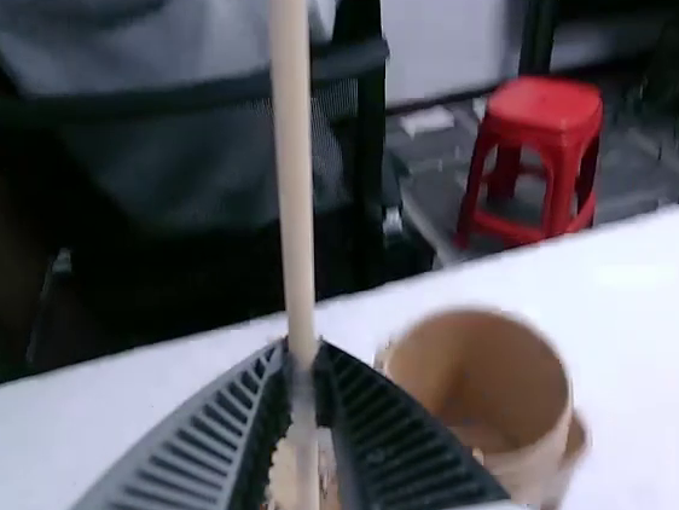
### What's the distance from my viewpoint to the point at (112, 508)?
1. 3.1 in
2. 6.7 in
1

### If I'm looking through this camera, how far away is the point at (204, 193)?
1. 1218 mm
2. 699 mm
2

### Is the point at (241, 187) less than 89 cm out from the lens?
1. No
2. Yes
2

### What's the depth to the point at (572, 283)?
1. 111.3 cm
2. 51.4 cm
2

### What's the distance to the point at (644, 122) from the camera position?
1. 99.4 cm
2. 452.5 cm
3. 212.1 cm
3

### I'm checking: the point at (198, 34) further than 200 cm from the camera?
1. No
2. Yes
1

